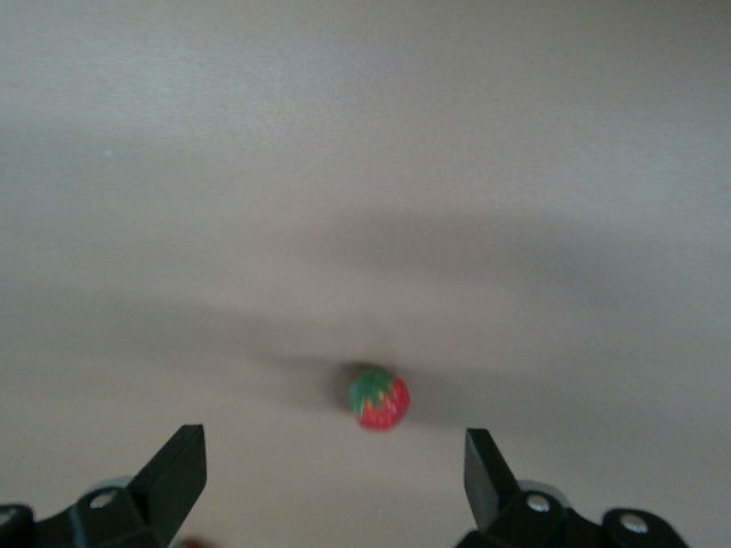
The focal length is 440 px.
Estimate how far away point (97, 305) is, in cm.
23.7
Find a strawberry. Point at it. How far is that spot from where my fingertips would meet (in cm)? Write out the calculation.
Where the fingertips would meet: at (339, 436), depth ≈ 16.4 cm
Strawberry: at (379, 400), depth ≈ 22.4 cm
Ahead = object depth - fingertip depth = 22.4 - 16.4 = 6.0 cm
Right of the fingertips ≈ 1.7 cm
Down from the fingertips ≈ 0.3 cm
Distance = √(ahead² + right² + down²) = √(6.0² + 1.7² + 0.3²) = 6.2 cm
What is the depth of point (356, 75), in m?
0.21
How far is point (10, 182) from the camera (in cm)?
22.1
